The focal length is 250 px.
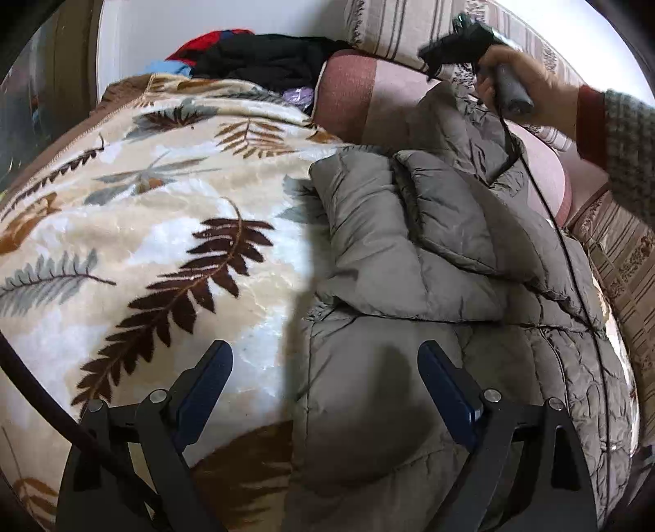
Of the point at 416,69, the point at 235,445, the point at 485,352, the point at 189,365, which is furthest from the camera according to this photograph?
the point at 416,69

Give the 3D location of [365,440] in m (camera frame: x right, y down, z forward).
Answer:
(0.019, 0.078, 0.099)

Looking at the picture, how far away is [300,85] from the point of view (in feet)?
1.453

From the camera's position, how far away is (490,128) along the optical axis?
0.372 m

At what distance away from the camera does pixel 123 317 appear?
13.1cm

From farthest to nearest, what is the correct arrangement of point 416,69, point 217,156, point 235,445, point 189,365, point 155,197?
point 416,69 > point 217,156 > point 155,197 > point 189,365 > point 235,445

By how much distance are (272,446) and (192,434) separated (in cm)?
6.9

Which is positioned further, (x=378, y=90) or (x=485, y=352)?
(x=378, y=90)

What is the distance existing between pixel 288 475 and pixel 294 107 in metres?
0.555

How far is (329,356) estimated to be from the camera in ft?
0.420

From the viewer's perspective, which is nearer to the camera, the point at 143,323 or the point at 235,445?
the point at 235,445

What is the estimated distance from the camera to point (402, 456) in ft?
0.315

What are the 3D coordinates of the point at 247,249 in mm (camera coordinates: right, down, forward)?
(-62, -20, 194)

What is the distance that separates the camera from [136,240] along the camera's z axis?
160mm

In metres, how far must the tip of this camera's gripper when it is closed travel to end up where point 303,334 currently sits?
0.018

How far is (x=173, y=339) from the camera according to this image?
135 mm

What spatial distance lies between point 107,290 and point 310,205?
211 mm

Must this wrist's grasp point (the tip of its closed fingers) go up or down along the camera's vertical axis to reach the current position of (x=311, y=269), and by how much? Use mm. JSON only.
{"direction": "up", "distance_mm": 39}

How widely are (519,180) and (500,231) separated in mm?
294

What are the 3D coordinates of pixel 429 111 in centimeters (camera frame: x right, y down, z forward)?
(15.6, -24.6, 30.0)

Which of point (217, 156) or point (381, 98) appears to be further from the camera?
point (381, 98)

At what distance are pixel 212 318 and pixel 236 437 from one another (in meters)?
0.077

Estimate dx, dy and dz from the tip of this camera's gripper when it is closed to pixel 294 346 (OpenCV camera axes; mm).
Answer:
(-20, 12, 28)

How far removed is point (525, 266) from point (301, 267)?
0.198m

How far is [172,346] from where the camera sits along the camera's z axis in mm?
133

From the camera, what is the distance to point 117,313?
0.428 feet

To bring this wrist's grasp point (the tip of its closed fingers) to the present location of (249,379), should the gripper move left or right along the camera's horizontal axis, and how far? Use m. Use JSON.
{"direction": "left", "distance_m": 0.045}
